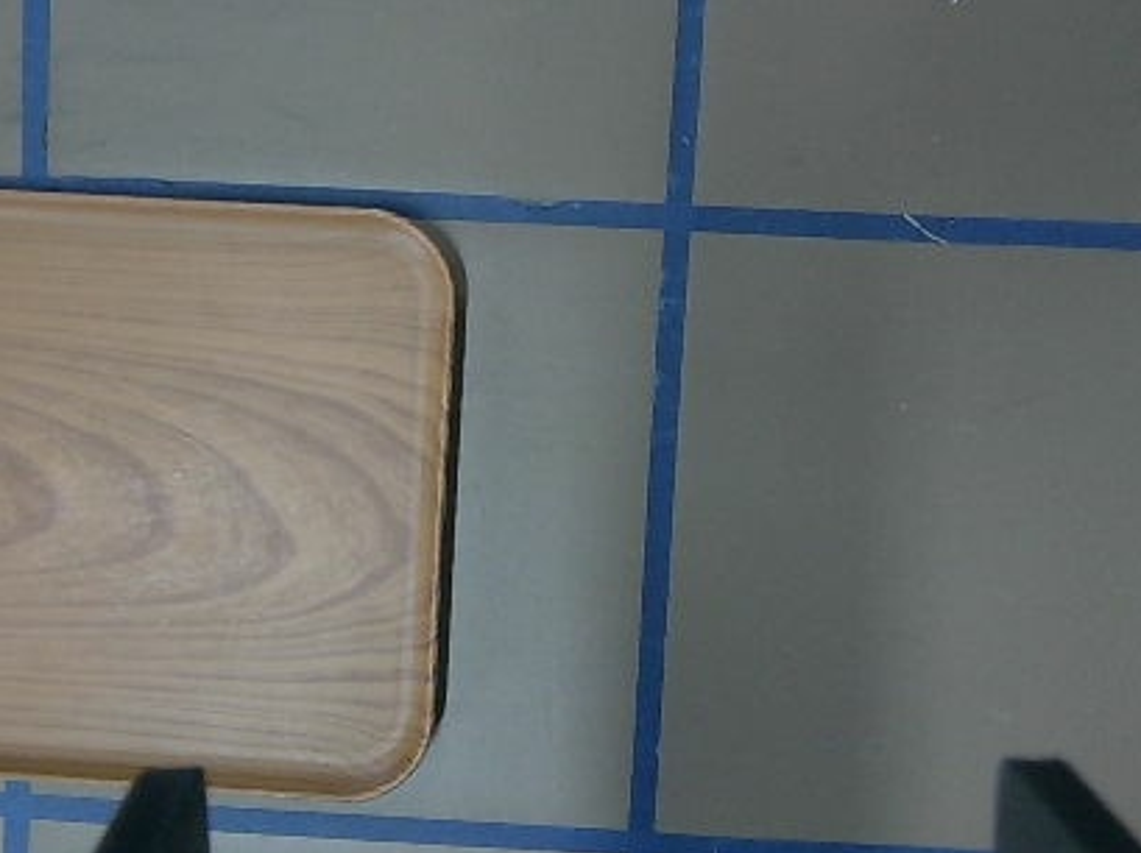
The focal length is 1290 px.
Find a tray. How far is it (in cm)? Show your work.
Location: (40, 486)
Edges: (23, 772), (55, 196)
Apparent size = √((55 - 23)² + (772 - 196)²) = 577 px
Physical size ≈ 22.5 cm
Depth = focal length · physical size / apparent size = 1290 · 22.5 / 577 = 50.3 cm
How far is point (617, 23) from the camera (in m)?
0.483
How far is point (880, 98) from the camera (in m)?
0.481
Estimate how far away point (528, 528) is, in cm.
49.5
